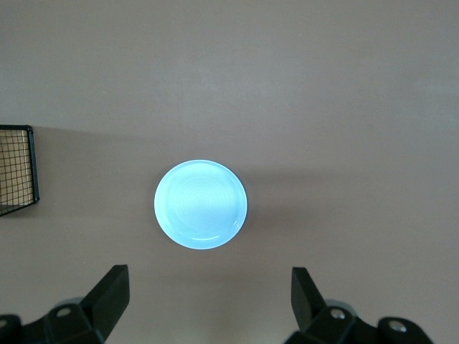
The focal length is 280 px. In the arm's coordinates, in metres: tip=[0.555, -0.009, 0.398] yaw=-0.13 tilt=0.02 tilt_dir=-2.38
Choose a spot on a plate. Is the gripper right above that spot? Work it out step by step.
Plate: at (199, 196)
Going straight down, the gripper lands at: (227, 176)
Offset right in the image ≈ -0.056 m
Offset up in the image ≈ -0.042 m
Image right, in the arm's axes = (cos(yaw), sin(yaw)) = (cos(-0.13), sin(-0.13)) = (0.992, -0.130)
Image up, in the arm's axes = (-sin(yaw), cos(yaw)) = (0.130, 0.992)
Move = offset right × image right + offset up × image up = -0.056 × (0.992, -0.130) + (-0.042) × (0.130, 0.992) = (-0.061, -0.034) m
Goal = tip + move = (0.555, -0.009) + (-0.061, -0.034) = (0.494, -0.043) m
Length of the move = √((-0.061)² + (-0.034)²) = 0.070 m
Lined up (within 0.02 m)? 0.070 ≥ 0.02, so no
